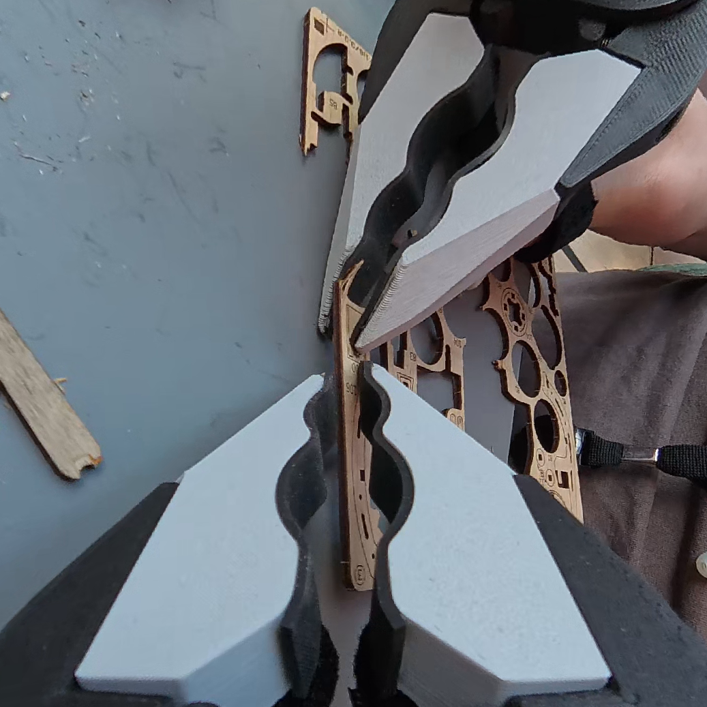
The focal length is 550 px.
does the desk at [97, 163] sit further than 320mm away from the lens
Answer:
No.
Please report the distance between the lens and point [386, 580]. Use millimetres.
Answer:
73mm.
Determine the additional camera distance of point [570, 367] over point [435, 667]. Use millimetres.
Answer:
235mm.
